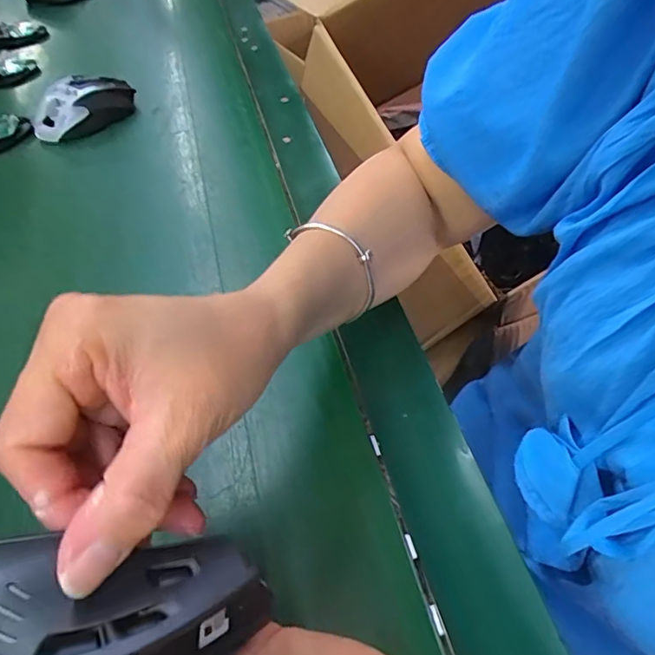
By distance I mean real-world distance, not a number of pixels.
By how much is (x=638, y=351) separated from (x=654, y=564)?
0.09m

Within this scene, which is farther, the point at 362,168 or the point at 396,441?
the point at 362,168

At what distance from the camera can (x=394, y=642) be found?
0.29 metres

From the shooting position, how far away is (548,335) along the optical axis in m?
0.26

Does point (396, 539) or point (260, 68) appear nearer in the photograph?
point (396, 539)

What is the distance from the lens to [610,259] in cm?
21.1

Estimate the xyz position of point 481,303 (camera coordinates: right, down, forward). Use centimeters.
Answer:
(14.2, -2.2, 46.8)

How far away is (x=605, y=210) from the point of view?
0.21 meters

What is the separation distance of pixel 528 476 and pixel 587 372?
0.07m

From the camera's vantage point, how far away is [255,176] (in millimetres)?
493

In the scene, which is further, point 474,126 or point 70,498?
point 474,126

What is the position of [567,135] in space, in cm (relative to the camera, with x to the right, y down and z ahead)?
(10.6, -8.5, 22.4)

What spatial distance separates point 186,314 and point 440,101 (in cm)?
18.8

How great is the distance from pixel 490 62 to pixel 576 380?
0.537 feet

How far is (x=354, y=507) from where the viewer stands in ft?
1.06

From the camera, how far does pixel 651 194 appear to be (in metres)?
0.19

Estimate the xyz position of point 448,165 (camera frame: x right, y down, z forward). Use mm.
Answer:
(70, -94, 292)

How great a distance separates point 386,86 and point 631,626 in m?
0.60

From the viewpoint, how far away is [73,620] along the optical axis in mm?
139

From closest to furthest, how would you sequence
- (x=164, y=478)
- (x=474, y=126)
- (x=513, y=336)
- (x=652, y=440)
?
(x=164, y=478) → (x=652, y=440) → (x=474, y=126) → (x=513, y=336)

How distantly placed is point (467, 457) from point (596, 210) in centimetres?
14.9

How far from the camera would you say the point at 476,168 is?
10.93 inches

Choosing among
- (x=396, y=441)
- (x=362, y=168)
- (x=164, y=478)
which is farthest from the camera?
(x=362, y=168)
